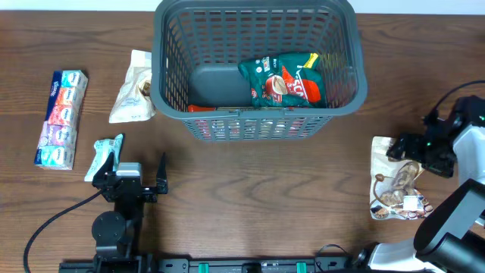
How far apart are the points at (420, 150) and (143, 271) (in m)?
0.633
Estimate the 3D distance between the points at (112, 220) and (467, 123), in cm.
63.2
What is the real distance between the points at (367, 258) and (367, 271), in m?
0.028
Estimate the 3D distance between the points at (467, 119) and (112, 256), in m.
0.664
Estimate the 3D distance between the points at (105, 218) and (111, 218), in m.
0.009
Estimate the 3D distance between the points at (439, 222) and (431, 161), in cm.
32.2
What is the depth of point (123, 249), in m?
0.605
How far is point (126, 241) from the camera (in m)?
0.609
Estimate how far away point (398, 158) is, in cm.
79.5
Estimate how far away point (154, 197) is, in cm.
70.9
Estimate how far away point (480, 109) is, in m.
0.671
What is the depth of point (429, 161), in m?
0.754
